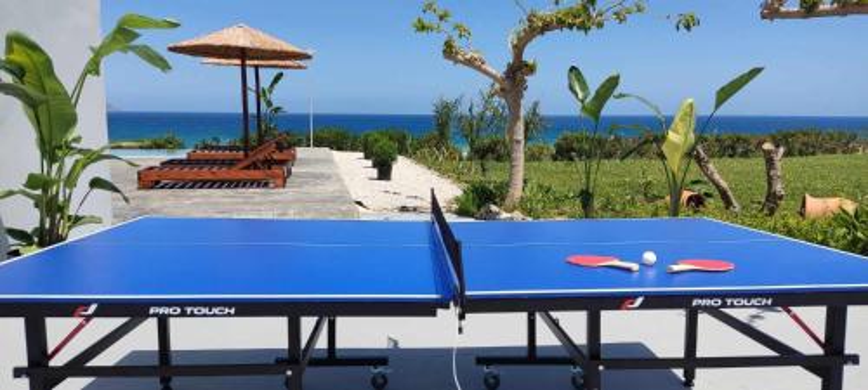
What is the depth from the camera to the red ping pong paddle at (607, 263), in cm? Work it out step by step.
Edges: (566, 258), (639, 266)
Physical size across the view ≈ 28.7 cm
Size in pixels = √((639 − 566)² + (266 − 258)²) = 73 px
Focal length ≈ 720 px
Depth = focal length × physical size ÷ size in pixels = 720 × 28.7 ÷ 73 = 283.1 cm
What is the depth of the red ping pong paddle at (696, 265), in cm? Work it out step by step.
Edges: (667, 266), (734, 265)
Physical size across the view ≈ 25.1 cm
Size in pixels = √((734 − 667)² + (266 − 265)²) = 67 px
Depth = focal length × physical size ÷ size in pixels = 720 × 25.1 ÷ 67 = 269.7 cm
